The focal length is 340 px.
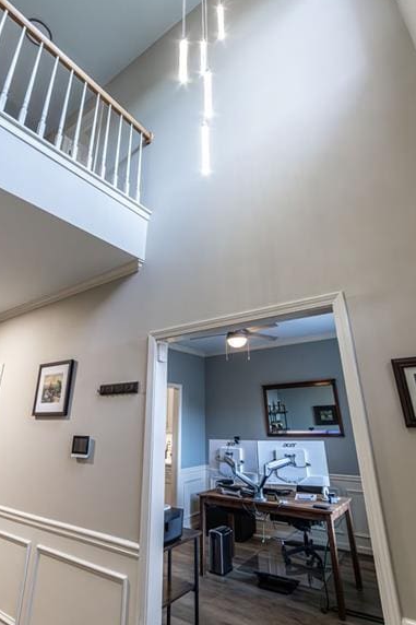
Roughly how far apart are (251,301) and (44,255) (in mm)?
1655

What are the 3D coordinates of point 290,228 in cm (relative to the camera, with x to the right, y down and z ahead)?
(51, -52, 206)

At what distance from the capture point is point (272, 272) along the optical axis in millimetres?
2068

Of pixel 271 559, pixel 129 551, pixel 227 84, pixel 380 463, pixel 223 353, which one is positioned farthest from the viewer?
pixel 223 353

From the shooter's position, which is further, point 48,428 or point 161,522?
point 48,428

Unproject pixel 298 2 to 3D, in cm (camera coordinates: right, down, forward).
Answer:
(72, -247, 252)

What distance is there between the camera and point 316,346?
5.61 metres

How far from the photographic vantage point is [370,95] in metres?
1.93

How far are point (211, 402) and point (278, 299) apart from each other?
4822mm

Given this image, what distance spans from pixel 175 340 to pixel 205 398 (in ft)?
14.0

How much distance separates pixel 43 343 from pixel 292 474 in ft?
9.69

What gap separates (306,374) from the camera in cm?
561

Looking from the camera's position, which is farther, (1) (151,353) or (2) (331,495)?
(2) (331,495)

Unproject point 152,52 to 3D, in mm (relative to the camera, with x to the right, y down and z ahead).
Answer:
(-667, -3110, 3793)

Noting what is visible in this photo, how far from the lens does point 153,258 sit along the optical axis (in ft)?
8.94

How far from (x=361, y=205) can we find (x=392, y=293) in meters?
0.53

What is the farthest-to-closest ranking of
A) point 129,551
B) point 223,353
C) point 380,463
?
point 223,353 > point 129,551 > point 380,463

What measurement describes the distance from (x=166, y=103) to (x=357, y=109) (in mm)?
2098

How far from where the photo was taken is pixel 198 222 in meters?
2.55

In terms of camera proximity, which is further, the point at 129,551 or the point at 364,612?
the point at 364,612

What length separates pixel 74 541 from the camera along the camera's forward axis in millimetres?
2503

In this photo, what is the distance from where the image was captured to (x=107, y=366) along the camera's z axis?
2.71 meters

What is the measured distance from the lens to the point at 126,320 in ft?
8.92
